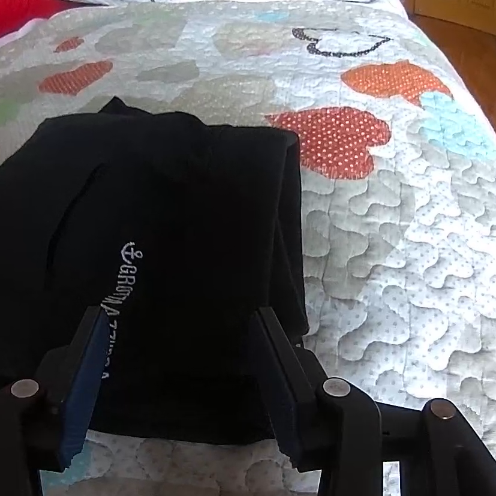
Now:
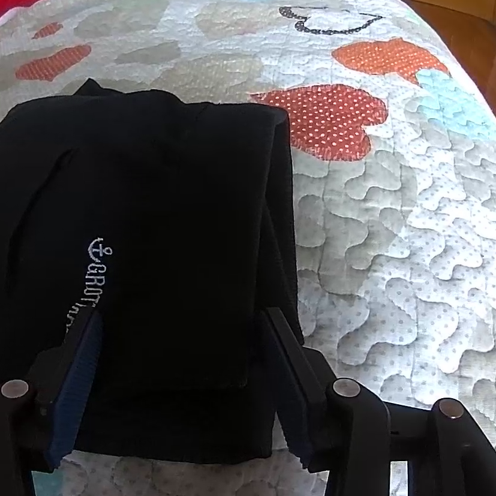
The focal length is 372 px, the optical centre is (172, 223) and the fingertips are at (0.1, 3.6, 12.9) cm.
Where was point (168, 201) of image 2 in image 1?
[194, 213]
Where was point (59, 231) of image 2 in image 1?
[93, 236]
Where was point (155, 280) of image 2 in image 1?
[183, 281]
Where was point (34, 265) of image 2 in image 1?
[74, 266]
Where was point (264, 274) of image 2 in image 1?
[276, 280]
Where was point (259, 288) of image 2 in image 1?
[272, 291]
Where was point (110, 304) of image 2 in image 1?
[136, 301]
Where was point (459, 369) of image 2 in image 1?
[447, 367]
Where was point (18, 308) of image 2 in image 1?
[59, 304]
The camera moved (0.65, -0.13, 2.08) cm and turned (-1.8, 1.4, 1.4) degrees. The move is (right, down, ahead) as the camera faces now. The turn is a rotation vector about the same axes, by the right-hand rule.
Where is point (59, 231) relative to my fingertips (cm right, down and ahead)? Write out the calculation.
Same point in image 1: (93, 236)
Lens distortion: too large to triangulate
Depth by eye ≈ 15.1 cm
Right of the camera ≈ -4.8 cm
Down from the camera ≈ 0.3 cm
From the fingertips = (right, down, depth) - fingertips = (-4.8, 0.3, 15.1) - (0.1, 3.6, 12.9) = (-4.9, -3.3, 2.2) cm
Is that point where the fingertips would close? no
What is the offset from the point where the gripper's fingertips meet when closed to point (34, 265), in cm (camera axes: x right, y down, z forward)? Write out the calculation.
Same point in image 1: (74, 266)
Lens distortion: too large to triangulate
Depth by eye ≈ 14.3 cm
Right of the camera ≈ -5.6 cm
Down from the camera ≈ 1.7 cm
From the fingertips = (right, down, depth) - fingertips = (-5.6, 1.7, 14.3) - (0.1, 3.6, 12.9) = (-5.7, -1.9, 1.4) cm
Is that point where the fingertips would close? no
